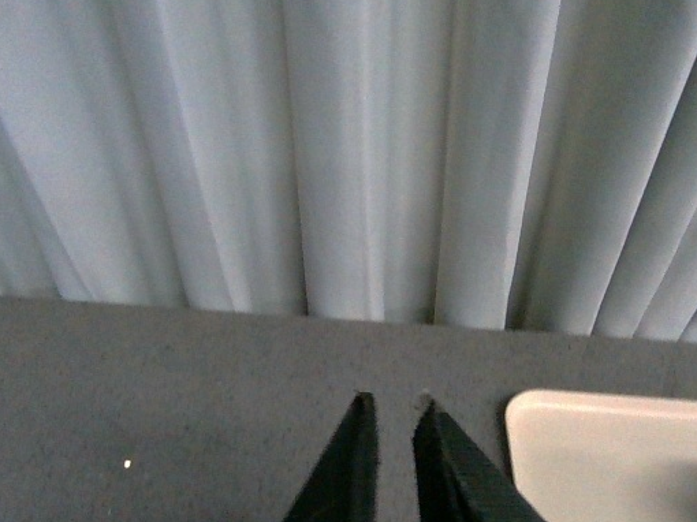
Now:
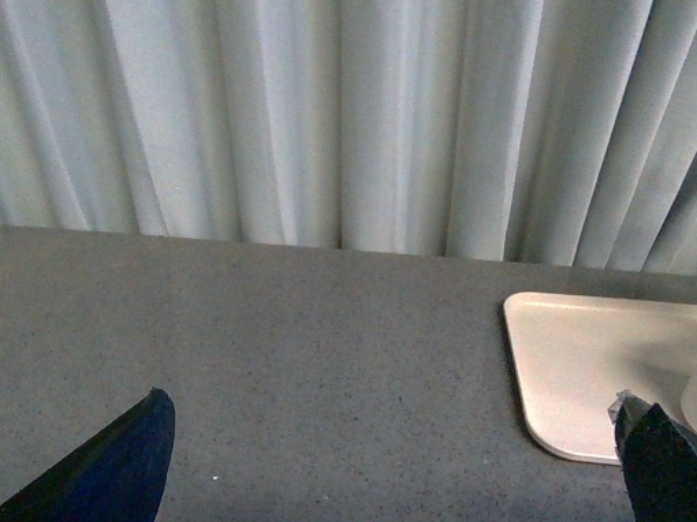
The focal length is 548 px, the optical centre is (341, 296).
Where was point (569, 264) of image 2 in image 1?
[587, 332]
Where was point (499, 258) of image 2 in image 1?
[500, 327]
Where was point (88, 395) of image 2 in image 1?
out of view
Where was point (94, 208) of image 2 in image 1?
[3, 270]
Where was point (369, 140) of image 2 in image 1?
[329, 191]
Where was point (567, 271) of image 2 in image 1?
[586, 343]
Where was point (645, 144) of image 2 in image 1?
[694, 194]
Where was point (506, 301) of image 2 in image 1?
[509, 402]
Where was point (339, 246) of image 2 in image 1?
[304, 310]
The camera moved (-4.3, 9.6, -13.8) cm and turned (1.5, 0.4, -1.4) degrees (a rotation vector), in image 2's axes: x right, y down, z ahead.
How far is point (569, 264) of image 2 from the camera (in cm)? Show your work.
Same point in image 1: (587, 332)
Lens distortion: small
Without the rotation = (587, 332) rotated by (-1.5, -0.4, 1.4) degrees = (582, 352)
Disparity in y = 352 − 264 = 88 px
Pixels from centre = 352 − 296 = 56 px
Depth = (focal length × move down − pixels from centre × move ahead) ÷ disparity = (548 × 9.6 − 56 × (-13.8)) ÷ 88 = (5260.8 − (-772.8)) ÷ 88 = 6033.6 ÷ 88 = 68.6 cm
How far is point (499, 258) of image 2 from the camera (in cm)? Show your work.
Same point in image 1: (500, 327)
Lens distortion: small
Without the rotation = (500, 327) rotated by (-1.5, -0.4, 1.4) degrees = (495, 345)
Disparity in y = 345 − 258 = 87 px
Pixels from centre = 345 − 296 = 49 px
Depth = (focal length × move down − pixels from centre × move ahead) ÷ disparity = (548 × 9.6 − 49 × (-13.8)) ÷ 87 = (5260.8 − (-676.2)) ÷ 87 = 5937 ÷ 87 = 68.2 cm
